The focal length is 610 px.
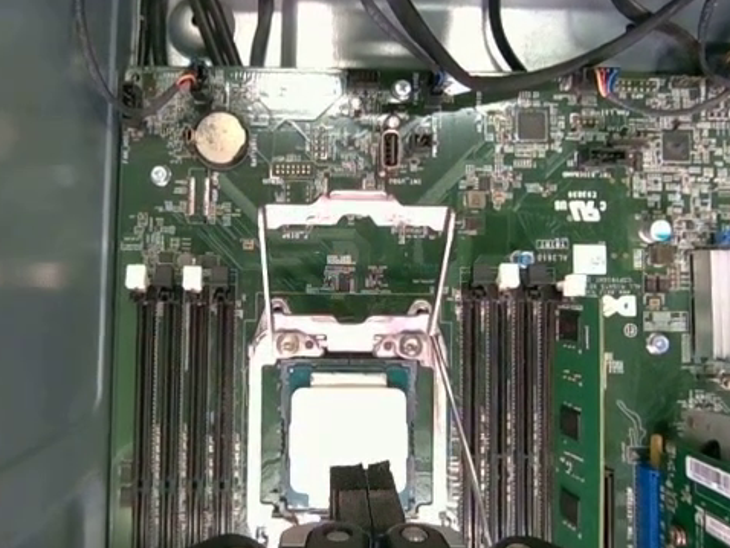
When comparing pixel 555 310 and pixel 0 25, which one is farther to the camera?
pixel 555 310

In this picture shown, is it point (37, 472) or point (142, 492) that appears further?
point (142, 492)

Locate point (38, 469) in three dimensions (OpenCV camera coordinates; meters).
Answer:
(-0.097, 0.058, 0.176)

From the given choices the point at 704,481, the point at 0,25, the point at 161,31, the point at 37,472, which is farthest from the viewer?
the point at 161,31

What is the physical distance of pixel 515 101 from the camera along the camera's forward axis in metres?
0.242

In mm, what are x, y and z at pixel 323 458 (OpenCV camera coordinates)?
(-16, 68, 225)

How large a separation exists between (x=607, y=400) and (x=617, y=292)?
0.042 meters

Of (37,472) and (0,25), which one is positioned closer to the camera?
(0,25)

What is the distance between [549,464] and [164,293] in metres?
0.157

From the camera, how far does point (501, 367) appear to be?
0.236 meters

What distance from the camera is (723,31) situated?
255mm

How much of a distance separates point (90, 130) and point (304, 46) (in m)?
0.096

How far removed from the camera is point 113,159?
22.8 cm

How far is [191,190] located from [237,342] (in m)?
0.062

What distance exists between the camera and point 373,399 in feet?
0.746

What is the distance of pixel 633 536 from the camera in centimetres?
24.0

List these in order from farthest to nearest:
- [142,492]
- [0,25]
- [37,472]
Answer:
[142,492]
[37,472]
[0,25]

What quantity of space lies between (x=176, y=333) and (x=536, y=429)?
141mm

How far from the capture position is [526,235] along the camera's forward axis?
24.1cm

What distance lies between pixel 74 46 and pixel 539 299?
0.188 metres

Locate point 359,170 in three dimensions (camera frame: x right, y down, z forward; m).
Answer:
(-0.002, -0.041, 0.237)

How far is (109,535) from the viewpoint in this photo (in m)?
0.227

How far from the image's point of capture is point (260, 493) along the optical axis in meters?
0.230
